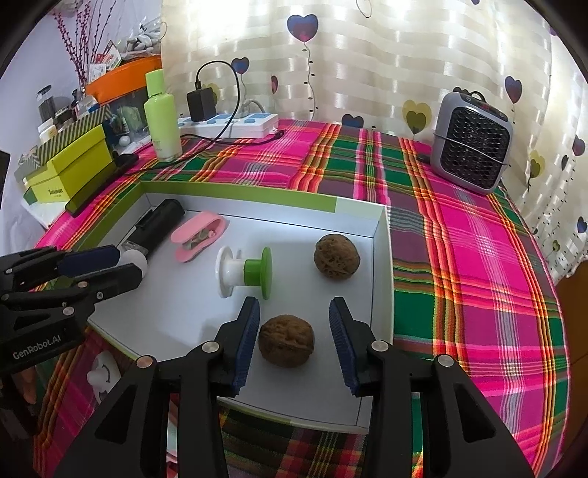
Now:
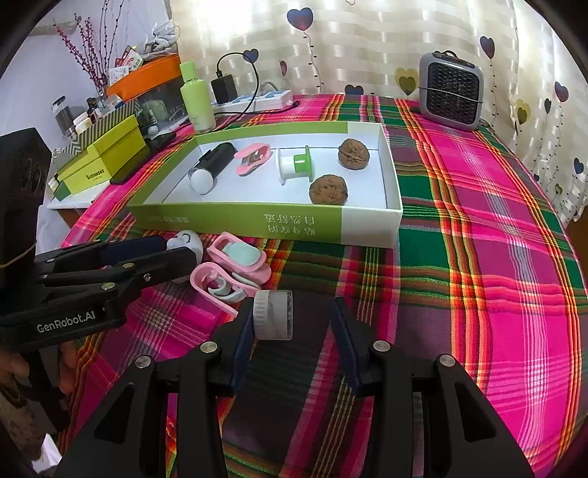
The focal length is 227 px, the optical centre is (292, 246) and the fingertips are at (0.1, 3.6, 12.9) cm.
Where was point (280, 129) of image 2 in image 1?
[241, 192]
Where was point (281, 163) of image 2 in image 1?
[224, 271]
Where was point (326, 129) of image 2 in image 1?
[303, 202]
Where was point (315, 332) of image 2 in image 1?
out of view
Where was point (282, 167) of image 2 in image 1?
[225, 277]
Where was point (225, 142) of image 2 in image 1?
[173, 197]
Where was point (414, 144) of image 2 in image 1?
[422, 225]
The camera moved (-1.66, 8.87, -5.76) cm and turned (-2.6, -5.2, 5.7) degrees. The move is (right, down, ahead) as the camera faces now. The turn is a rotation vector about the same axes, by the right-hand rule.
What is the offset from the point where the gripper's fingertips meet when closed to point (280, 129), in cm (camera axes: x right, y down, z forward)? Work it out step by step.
In image 1: (241, 192)
Lens distortion: too large to triangulate
Depth by eye ≈ 23.9 cm
Right of the camera ≈ -1.4 cm
Down from the camera ≈ -13.7 cm
Offset = (right, down, depth) − fingertips = (-1.4, -13.7, 23.9) − (0.1, 3.6, 12.9) = (-1.5, -17.3, 11.0) cm
Between the fingers? no
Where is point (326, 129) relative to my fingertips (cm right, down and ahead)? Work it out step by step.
In image 1: (303, 202)
Lens distortion: too large to triangulate
Depth by eye ≈ 22.8 cm
Right of the camera ≈ 3.8 cm
Down from the camera ≈ -13.1 cm
Offset = (right, down, depth) − fingertips = (3.8, -13.1, 22.8) − (0.1, 3.6, 12.9) = (3.7, -16.7, 9.9) cm
Between the fingers? no
